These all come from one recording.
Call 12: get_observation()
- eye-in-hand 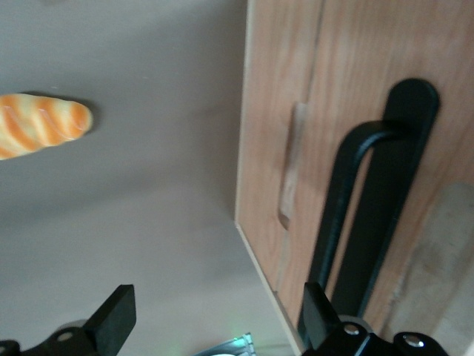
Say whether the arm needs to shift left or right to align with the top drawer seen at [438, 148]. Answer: right
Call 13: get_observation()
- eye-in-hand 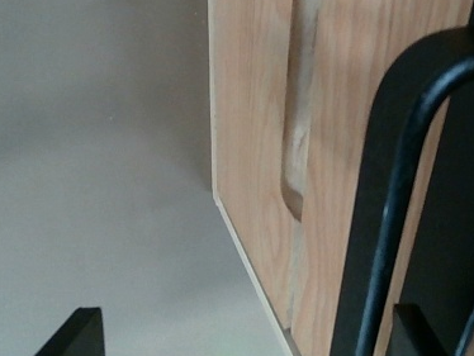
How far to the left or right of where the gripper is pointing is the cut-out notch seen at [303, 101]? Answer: right 23mm
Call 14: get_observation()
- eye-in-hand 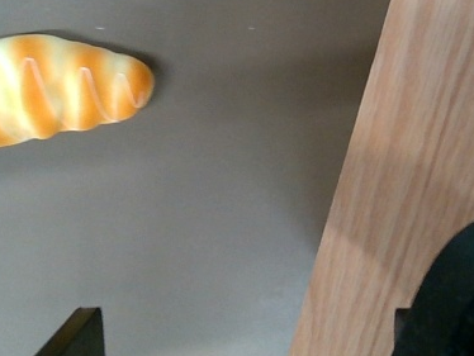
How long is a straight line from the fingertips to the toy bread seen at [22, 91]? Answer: about 179mm
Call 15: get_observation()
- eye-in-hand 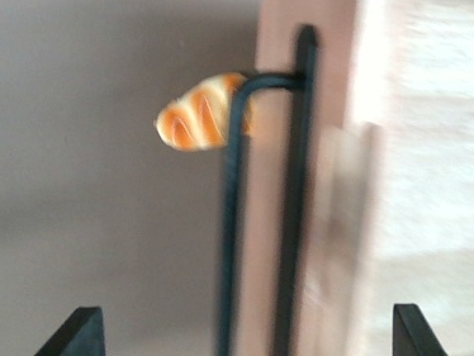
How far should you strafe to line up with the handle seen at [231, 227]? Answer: left 10mm
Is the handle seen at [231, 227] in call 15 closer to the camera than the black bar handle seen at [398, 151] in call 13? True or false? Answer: false
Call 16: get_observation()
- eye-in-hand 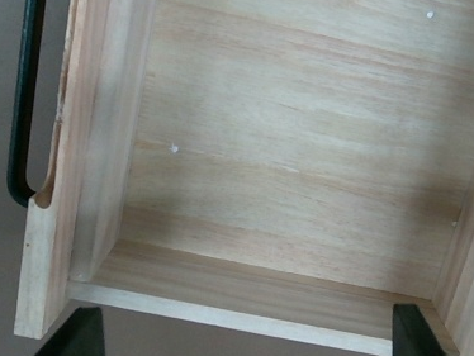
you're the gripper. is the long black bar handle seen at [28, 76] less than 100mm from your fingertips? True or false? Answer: false
